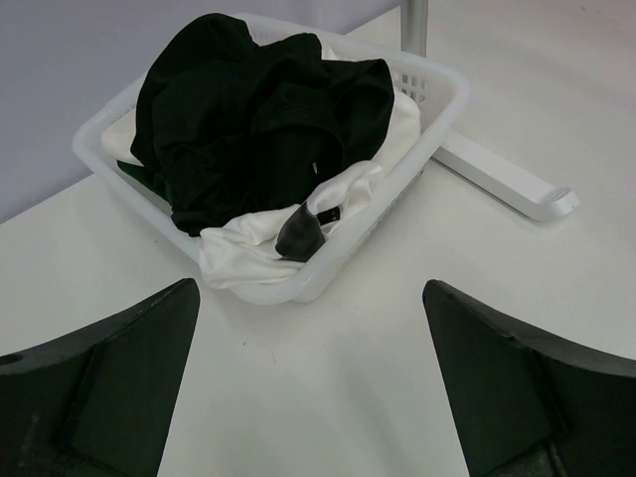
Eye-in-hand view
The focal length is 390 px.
Which way across the photo must the white basket near (440, 89) be dragged so that it reaches the cloth near (239, 252)? Answer right or left.
Answer: Left.
Which way along the left-right axis of the frame is the black garment near (245, 124) from the hand?
Answer: Left.
To drag the white basket near (440, 89) across to the cloth near (239, 252), does it go up or down in the image?
Answer: Down.
